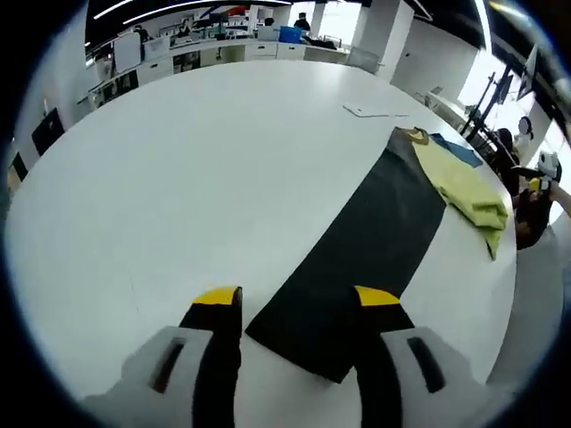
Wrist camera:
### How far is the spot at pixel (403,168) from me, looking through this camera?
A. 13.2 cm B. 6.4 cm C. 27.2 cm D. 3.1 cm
C

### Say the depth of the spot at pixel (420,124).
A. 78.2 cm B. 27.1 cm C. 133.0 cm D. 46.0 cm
D

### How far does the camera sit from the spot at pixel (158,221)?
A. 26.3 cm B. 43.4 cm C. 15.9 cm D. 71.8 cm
C

